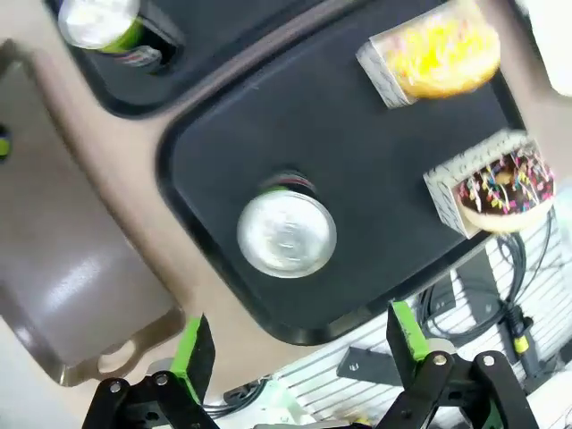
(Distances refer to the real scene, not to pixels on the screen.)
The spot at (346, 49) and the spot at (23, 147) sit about 14.1 inches from each other.
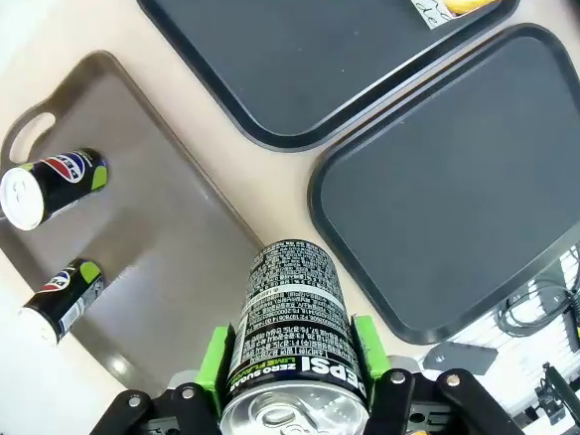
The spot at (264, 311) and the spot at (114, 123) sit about 9.6 inches from each other.
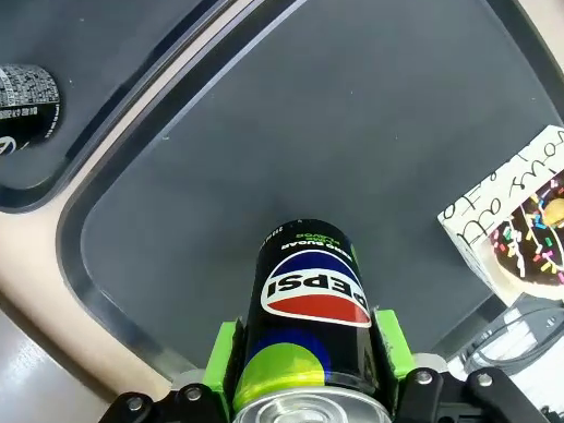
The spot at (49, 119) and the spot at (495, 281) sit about 10.7 inches from each other.
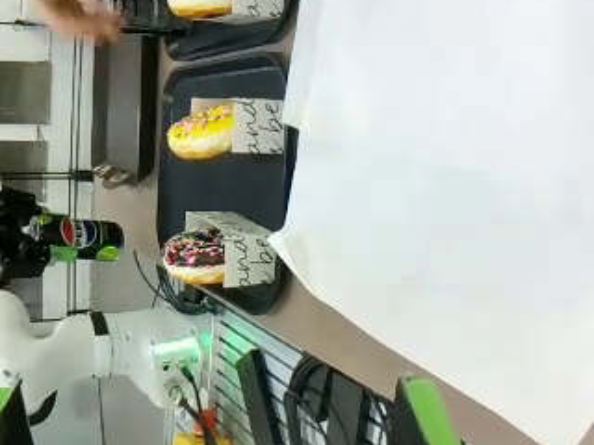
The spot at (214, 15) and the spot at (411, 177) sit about 11.5 inches from each other.
